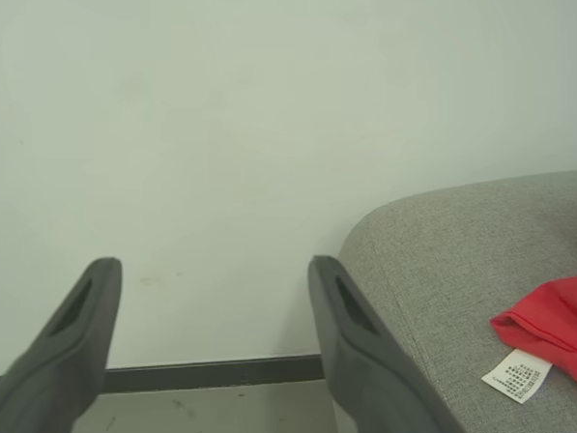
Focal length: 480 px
Which sits closer to the camera, the grey seat at (x=483, y=260) or the point at (x=280, y=211), in this frame?
a. the grey seat at (x=483, y=260) b. the point at (x=280, y=211)
a
Please tell me whether the point at (x=59, y=232) or the point at (x=0, y=66) is farther from the camera.
a. the point at (x=59, y=232) b. the point at (x=0, y=66)
a
what's the gap in depth from the point at (x=465, y=263) to the point at (x=272, y=15)
a. 2.2 inches b. 1.2 inches c. 4.0 inches
c
